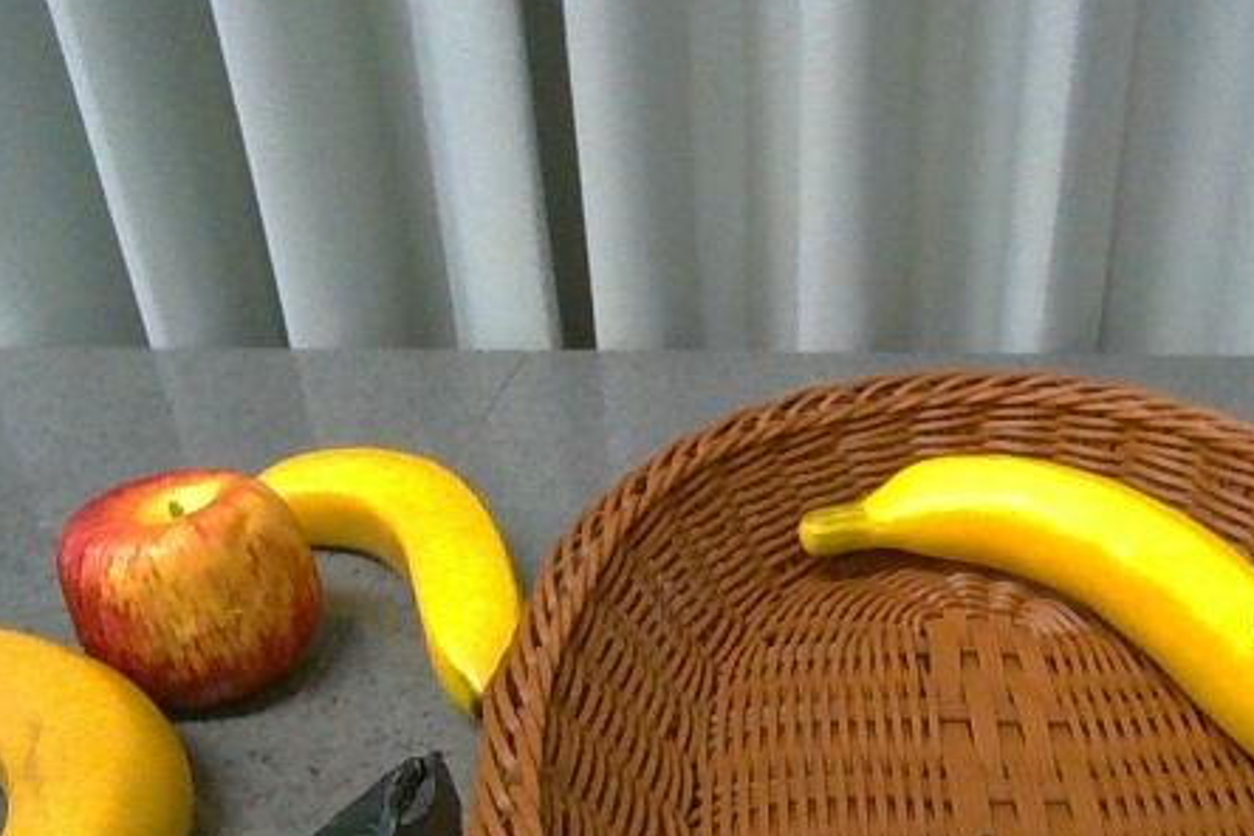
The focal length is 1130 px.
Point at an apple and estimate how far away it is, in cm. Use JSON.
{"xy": [184, 566], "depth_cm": 32.8}
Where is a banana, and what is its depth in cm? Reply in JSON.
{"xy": [4, 707], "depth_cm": 29.5}
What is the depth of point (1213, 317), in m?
0.633
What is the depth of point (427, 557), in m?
0.369
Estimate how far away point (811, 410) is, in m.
0.394
